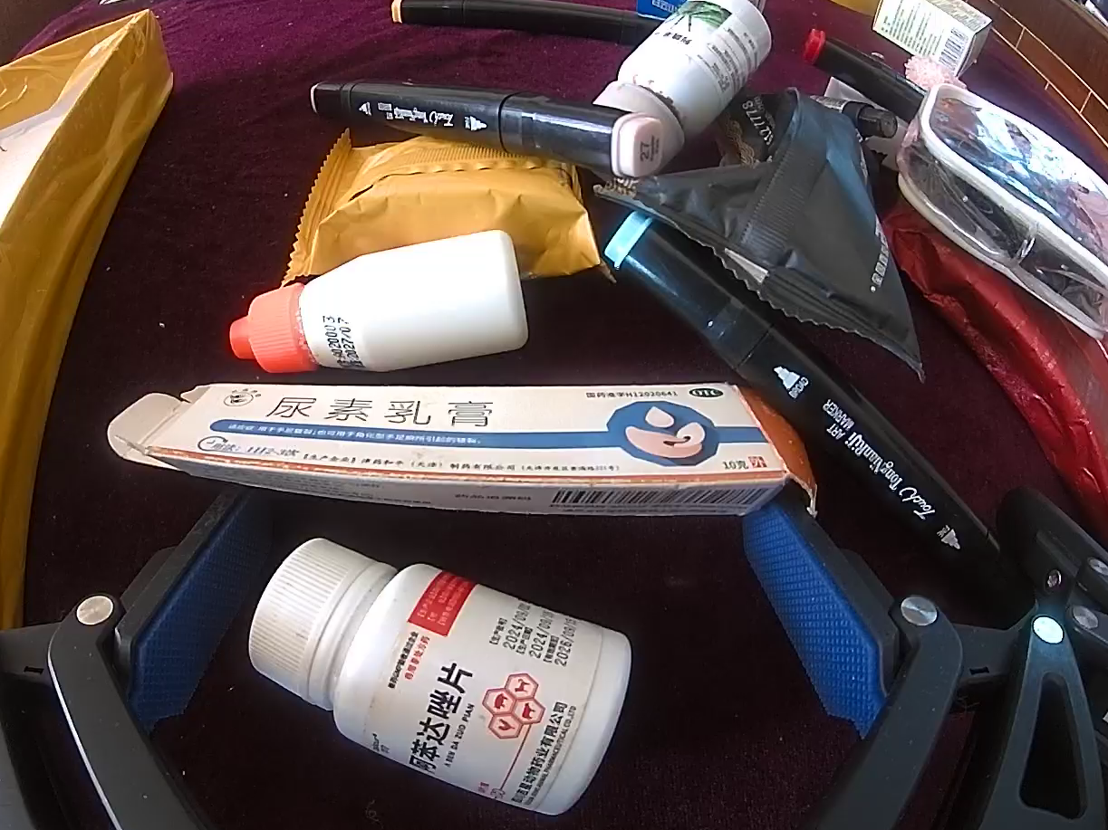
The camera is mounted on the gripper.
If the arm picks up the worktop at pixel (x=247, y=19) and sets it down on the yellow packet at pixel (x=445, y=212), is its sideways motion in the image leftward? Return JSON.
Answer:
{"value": "no"}
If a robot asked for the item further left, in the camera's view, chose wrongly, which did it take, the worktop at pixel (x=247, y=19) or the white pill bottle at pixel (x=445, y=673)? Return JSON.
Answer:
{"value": "the white pill bottle"}
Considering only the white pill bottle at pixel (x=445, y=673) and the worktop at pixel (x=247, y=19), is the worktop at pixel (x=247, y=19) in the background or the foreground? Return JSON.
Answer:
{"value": "the background"}
